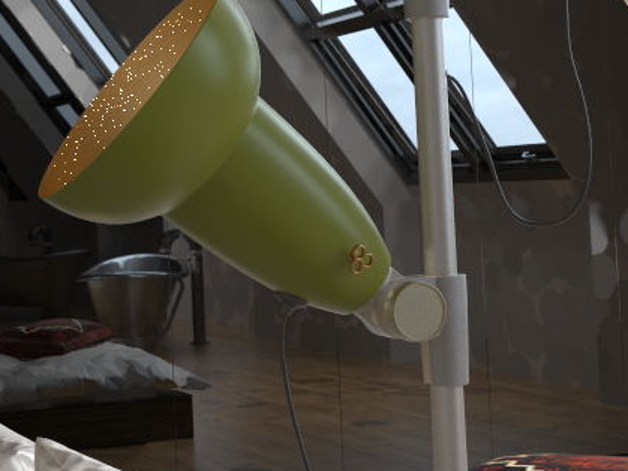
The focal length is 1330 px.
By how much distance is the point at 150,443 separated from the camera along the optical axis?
4673mm

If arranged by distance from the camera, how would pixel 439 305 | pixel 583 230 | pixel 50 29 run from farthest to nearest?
pixel 583 230 → pixel 50 29 → pixel 439 305

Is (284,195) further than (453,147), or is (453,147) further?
(453,147)

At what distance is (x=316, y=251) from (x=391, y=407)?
4.33 m

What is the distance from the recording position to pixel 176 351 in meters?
4.72

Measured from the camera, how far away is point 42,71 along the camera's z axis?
4465 mm

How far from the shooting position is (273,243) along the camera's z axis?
85 centimetres

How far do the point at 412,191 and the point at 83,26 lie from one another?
1.45m

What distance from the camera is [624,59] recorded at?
566cm

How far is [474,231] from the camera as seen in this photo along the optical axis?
5.31m

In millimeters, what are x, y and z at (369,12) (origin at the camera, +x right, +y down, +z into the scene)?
(213, -850, 5077)

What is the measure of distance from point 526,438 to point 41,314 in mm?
2059

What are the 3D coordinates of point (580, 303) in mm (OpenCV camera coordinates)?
(1068, 267, 5556)

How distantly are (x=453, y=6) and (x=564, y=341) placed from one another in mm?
1412

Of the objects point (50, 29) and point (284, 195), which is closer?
point (284, 195)

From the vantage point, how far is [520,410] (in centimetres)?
542

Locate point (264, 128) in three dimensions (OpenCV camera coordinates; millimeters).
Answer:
(-31, -68, 844)

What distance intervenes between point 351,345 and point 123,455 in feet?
3.17

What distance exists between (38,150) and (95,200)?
3.75 m

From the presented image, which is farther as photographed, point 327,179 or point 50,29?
point 50,29

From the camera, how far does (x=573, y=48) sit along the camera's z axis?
554 cm

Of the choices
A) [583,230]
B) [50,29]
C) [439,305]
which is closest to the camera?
[439,305]

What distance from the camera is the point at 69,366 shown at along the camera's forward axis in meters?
4.53
